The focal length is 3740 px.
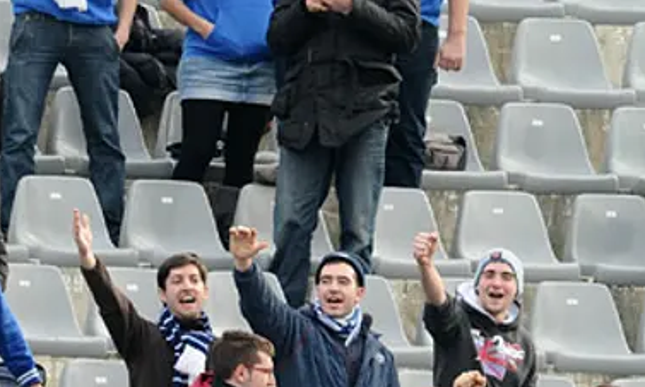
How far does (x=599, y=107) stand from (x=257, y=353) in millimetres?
4324

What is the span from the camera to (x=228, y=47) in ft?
45.3

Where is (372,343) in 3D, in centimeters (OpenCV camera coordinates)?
(16, 48, 1196)

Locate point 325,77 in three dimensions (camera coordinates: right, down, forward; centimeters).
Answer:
(1, -41, 1318)

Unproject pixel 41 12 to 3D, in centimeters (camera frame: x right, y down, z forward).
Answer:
(-102, -66, 1363)

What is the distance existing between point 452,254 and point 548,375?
1.00m

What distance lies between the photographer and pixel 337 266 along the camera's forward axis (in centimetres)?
1191

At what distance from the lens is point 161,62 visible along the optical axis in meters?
14.6

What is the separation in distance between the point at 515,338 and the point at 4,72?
2.49 meters

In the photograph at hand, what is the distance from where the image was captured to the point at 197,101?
13799 millimetres

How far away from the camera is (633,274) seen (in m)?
14.5

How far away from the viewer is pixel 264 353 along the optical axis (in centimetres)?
1137

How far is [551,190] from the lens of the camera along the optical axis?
14850mm

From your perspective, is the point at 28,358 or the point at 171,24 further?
the point at 171,24

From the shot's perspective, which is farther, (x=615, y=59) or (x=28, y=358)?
(x=615, y=59)

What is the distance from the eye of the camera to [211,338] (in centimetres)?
1176

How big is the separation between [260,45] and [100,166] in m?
0.74

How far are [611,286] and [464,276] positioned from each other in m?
0.76

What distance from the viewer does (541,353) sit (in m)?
13.8

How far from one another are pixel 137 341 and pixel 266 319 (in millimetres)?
410
